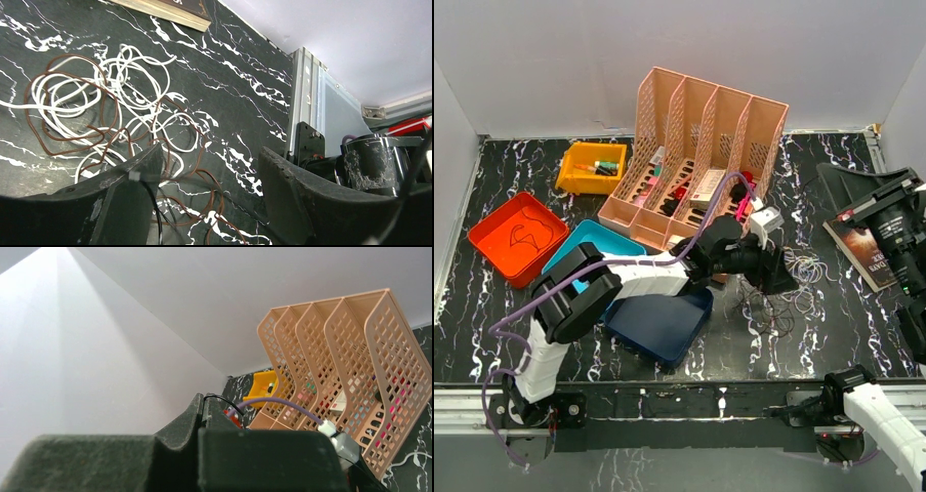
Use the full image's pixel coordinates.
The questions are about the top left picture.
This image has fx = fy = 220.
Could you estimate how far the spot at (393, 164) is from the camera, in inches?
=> Approximately 9.4 inches
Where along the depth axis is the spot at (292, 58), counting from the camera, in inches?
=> Approximately 18.6 inches
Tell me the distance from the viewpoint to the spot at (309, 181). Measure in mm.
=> Approximately 88 millimetres
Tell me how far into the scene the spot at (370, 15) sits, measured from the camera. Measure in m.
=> Approximately 0.385 metres
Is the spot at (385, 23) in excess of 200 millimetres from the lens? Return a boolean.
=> True
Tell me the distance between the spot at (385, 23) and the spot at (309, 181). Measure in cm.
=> Approximately 45.6 centimetres
